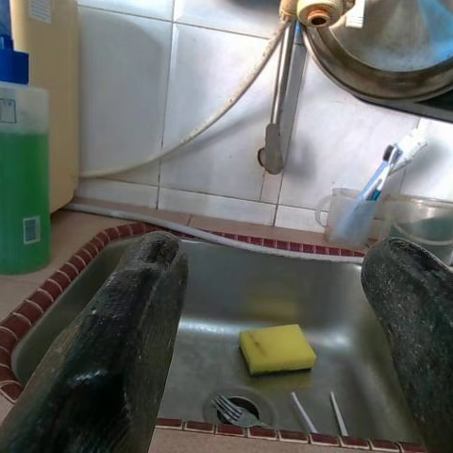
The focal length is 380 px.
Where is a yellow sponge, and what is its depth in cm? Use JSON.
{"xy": [271, 349], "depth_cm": 52.9}
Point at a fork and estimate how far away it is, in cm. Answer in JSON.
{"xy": [238, 415], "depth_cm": 45.1}
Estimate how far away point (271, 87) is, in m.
0.554
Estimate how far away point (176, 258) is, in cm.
9.3
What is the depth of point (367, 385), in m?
0.508
